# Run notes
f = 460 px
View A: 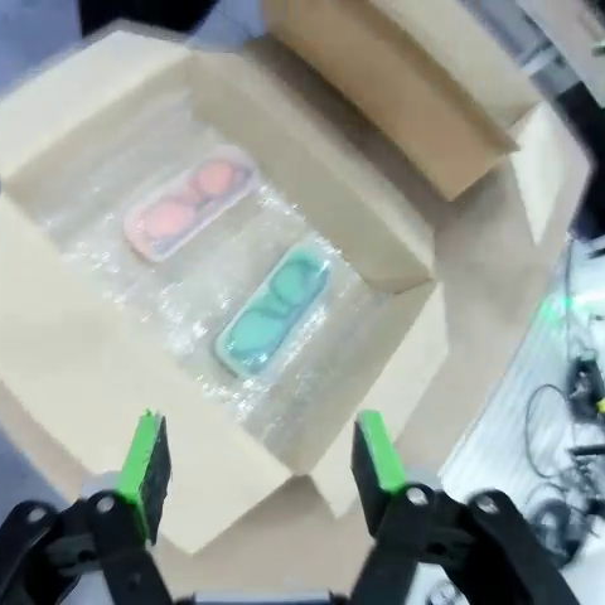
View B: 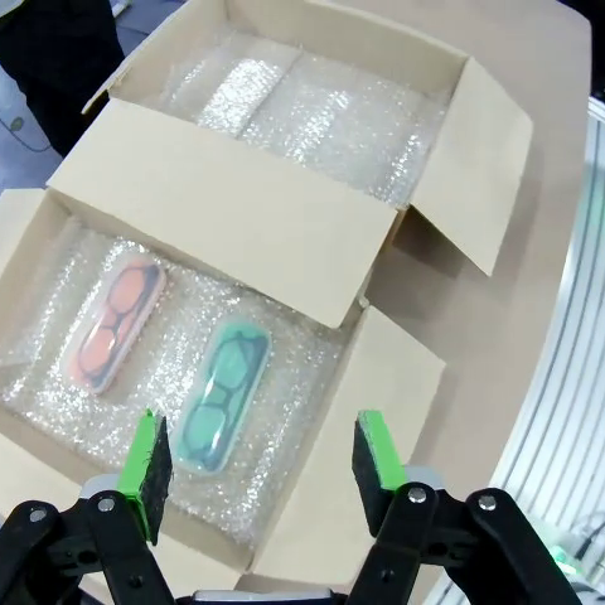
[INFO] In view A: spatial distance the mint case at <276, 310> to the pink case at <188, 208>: 14.7 centimetres.
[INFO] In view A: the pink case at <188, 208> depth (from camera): 48.9 centimetres.
